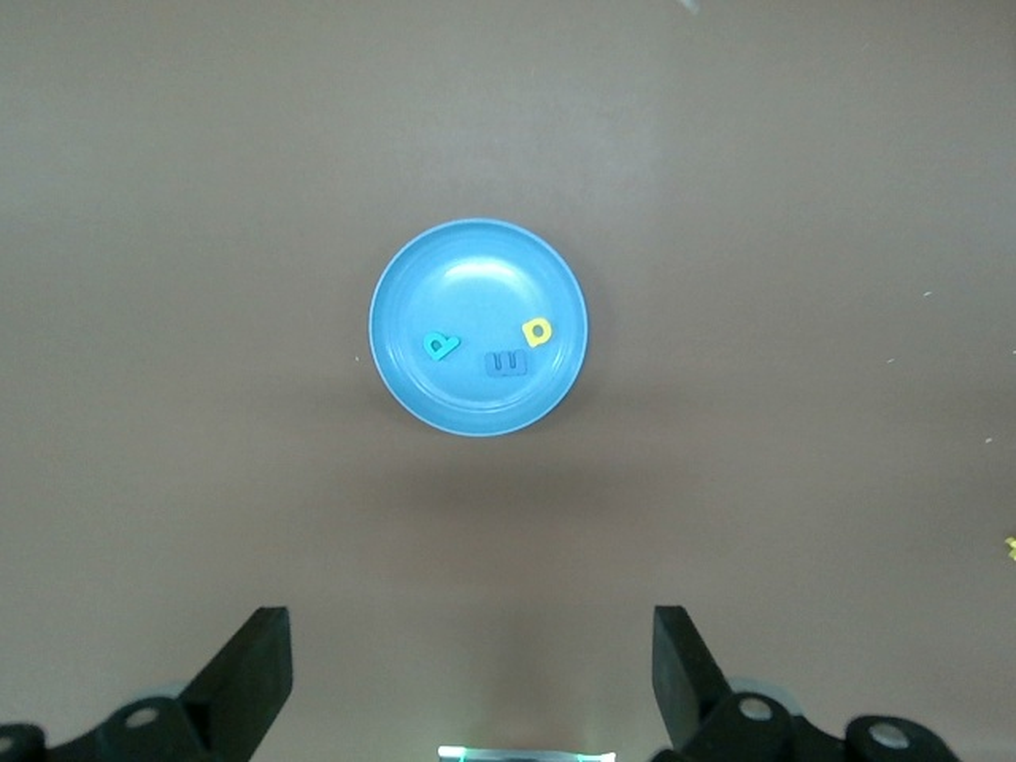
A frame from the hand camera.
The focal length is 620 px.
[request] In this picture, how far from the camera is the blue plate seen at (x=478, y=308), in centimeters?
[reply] 57.0 cm
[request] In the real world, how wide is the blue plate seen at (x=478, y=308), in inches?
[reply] 7.7 in
